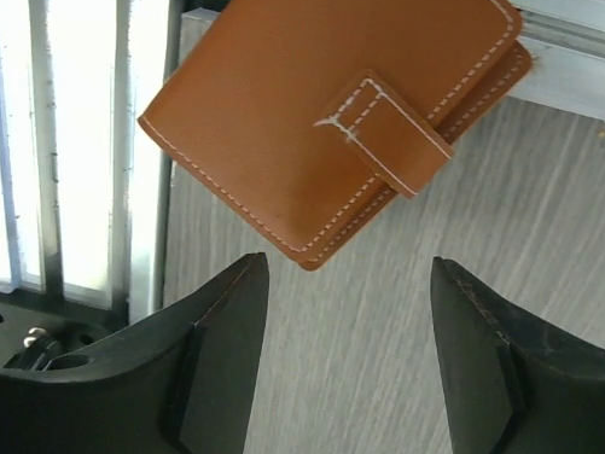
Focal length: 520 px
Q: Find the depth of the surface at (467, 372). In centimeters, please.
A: Estimated at 10.0 cm.
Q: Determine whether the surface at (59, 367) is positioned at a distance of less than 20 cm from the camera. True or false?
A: True.
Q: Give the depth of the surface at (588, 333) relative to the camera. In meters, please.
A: 0.205 m from the camera.
